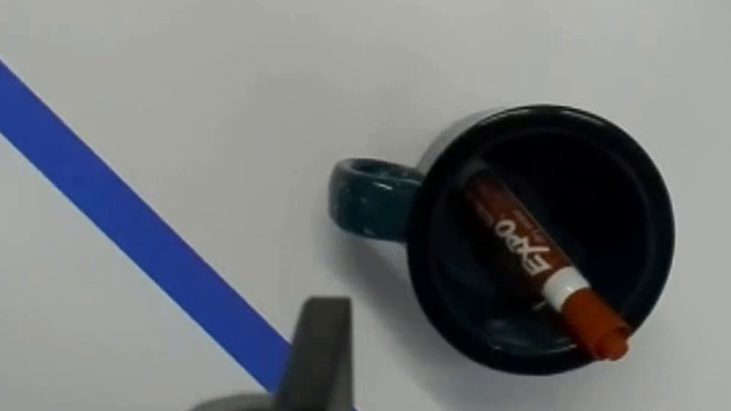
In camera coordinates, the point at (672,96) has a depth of 458mm.
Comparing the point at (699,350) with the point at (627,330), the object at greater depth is the point at (699,350).
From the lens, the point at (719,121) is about 459mm away.
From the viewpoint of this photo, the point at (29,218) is 471mm away.
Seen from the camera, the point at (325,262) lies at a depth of 472mm.
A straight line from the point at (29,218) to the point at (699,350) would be 325mm long.
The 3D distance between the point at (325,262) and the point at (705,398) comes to 199mm.
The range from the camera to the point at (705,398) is 480mm.
